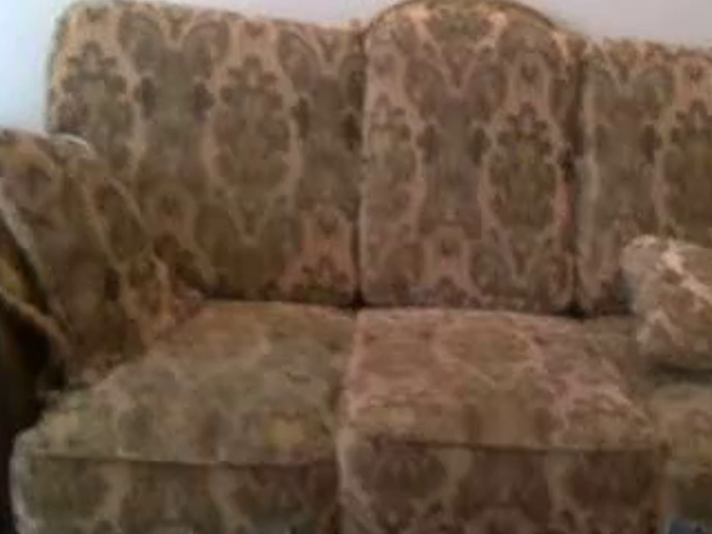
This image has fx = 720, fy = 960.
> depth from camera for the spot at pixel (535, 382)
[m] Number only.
1.29
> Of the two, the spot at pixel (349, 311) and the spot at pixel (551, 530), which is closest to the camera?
spot at pixel (551, 530)
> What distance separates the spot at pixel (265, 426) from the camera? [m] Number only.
1.22
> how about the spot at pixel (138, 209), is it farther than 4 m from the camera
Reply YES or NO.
NO
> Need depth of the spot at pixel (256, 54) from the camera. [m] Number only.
1.74
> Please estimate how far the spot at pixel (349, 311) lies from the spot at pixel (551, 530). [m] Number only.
0.69
